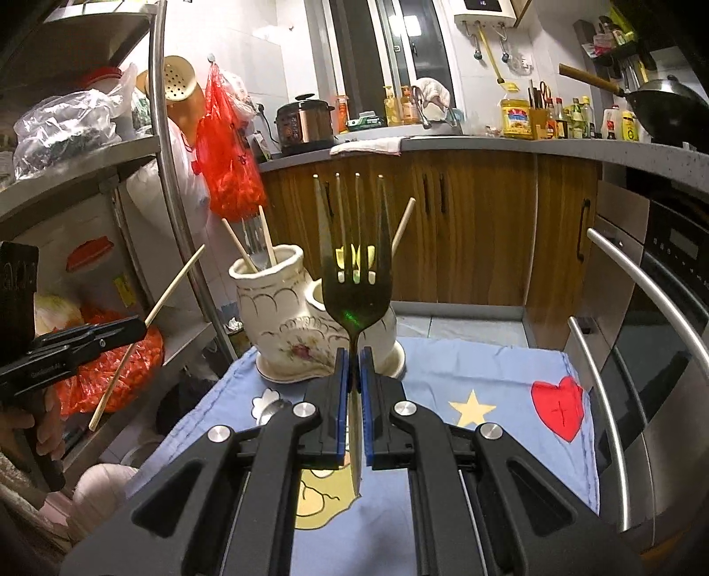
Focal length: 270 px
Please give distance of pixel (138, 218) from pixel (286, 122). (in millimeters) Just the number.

784

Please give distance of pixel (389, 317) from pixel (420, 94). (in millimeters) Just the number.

1240

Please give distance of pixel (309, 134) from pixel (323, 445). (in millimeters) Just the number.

1306

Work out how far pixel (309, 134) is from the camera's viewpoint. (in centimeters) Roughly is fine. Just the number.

111

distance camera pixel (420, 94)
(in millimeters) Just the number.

1012

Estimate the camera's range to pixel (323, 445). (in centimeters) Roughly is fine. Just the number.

7

